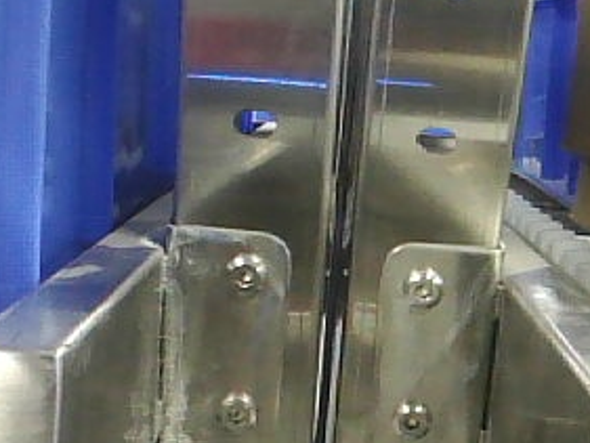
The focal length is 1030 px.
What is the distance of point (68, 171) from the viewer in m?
0.330

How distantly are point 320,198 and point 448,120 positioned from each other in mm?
47

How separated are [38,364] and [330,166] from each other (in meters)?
0.135

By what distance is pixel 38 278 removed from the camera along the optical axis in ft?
0.974

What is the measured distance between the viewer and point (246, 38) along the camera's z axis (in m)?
0.311

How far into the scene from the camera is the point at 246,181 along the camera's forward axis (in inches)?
12.74

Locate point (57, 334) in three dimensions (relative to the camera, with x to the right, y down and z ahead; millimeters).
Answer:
(-52, 25, 228)

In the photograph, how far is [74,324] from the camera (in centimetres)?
23.6

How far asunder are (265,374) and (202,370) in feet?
0.068

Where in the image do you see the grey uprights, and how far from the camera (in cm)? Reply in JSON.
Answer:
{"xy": [374, 91], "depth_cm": 32.0}

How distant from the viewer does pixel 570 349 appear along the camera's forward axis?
0.884 feet

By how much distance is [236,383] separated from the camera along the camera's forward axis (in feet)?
1.118

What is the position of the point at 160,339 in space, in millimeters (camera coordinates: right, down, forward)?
(-43, 38, 333)

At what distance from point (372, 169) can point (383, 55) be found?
0.116ft

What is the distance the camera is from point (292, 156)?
32.1cm
